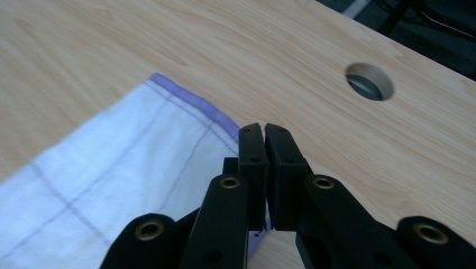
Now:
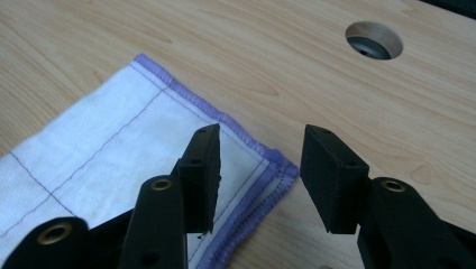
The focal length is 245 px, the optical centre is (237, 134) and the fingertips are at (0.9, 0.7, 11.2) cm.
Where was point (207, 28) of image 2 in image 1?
[220, 55]
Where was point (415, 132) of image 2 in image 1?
[402, 171]
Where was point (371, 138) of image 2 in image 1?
[363, 173]
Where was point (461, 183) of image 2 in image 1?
[437, 219]
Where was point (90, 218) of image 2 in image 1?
[106, 230]
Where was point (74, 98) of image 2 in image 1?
[92, 111]
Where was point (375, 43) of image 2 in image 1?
[370, 82]
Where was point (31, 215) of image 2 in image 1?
[50, 225]
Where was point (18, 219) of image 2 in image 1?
[36, 228]
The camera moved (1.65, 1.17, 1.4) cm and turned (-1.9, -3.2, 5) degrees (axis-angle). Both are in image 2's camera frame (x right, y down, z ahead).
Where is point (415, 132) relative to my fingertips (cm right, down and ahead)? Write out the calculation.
In image 1: (402, 171)
Lens distortion: small
Corrected for the turn = (402, 171) rotated by (1.9, 3.2, -5) degrees = (424, 148)
Disparity in y = 148 - 132 = 16 px
Pixels from centre = 148 - 134 = 14 px
Depth = (focal length × move down - pixels from centre × move ahead) / disparity = (245 × 1.17 - 14 × 1.4) / 16 = (286.65 - 19.6) / 16 = 267.05 / 16 = 16.7 cm
Right of the camera ≈ 12.3 cm
Down from the camera ≈ -0.1 cm
From the fingertips = (right, down, depth) - fingertips = (12.3, -0.1, 16.7) - (0.9, 0.7, 11.2) = (11.4, -0.8, 5.5) cm
Between the fingers? no
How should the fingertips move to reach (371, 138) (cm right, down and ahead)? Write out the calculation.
In image 1: (363, 173)
Lens distortion: small
Corrected for the turn = (363, 173) rotated by (1.9, 3.2, -5) degrees = (383, 154)
Disparity in y = 154 - 138 = 16 px
Pixels from centre = 154 - 134 = 20 px
Depth = (focal length × move down - pixels from centre × move ahead) / disparity = (245 × 1.17 - 20 × 1.4) / 16 = (286.65 - 28) / 16 = 258.65 / 16 = 16.2 cm
Right of the camera = (x - centre x) × depth / focal length = (371 - 237) × 16.2 / 245 = 8.9 cm
Down from the camera = (y - centre y) × depth / focal length = (138 - 134) × 16.2 / 245 = 0.3 cm
From the fingertips = (right, down, depth) - fingertips = (8.9, 0.3, 16.2) - (0.9, 0.7, 11.2) = (8.0, -0.4, 5.0) cm
Between the fingers? no
